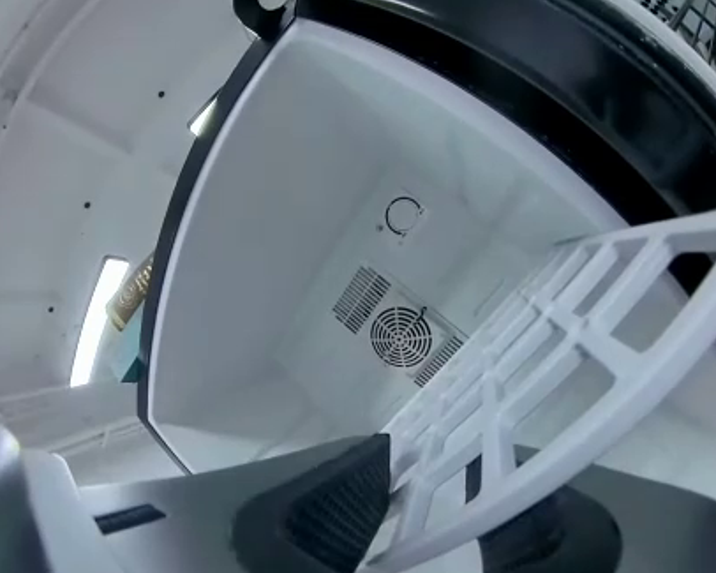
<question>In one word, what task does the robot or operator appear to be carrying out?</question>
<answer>Placement</answer>
<question>Say the depth of the surface at (350,409).</question>
<answer>37.7 cm.</answer>
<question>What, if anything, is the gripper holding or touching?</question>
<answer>The gripper is holding a white, grid-patterned shelf.</answer>
<question>Which one's further back, the surface at (471,217) or the fan vent at (395,334)?</question>
<answer>The fan vent at (395,334).</answer>
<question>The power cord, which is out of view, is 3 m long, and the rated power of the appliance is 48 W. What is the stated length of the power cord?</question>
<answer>The power cord is stated to be 3 m long.</answer>
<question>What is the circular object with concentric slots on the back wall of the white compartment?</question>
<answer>It is a round fan vent.</answer>
